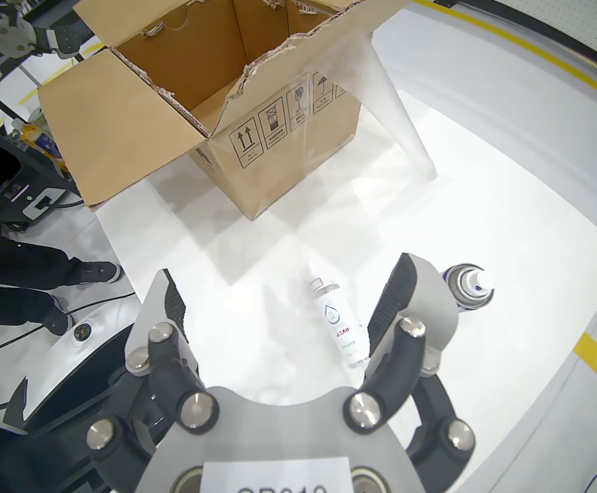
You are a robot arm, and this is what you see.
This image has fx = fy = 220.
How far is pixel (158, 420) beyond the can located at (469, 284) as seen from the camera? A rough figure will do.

333 millimetres

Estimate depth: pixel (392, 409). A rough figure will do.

60 millimetres

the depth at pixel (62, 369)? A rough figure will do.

534 millimetres

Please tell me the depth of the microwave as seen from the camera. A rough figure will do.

I can't answer that: there isn't a microwave in the photo.

